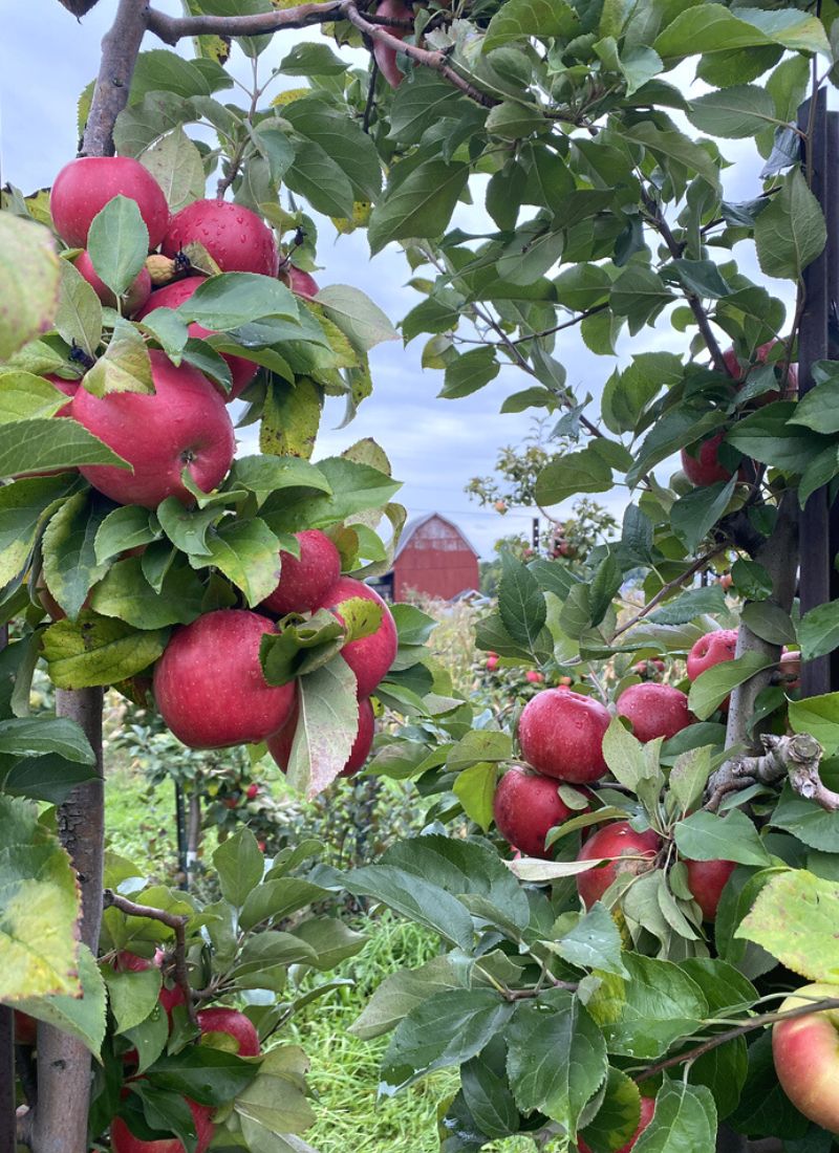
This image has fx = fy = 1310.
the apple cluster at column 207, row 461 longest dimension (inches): 14.9
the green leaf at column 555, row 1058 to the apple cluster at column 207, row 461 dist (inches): 15.7
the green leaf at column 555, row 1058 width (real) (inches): 2.2
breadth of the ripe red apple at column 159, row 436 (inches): 3.5
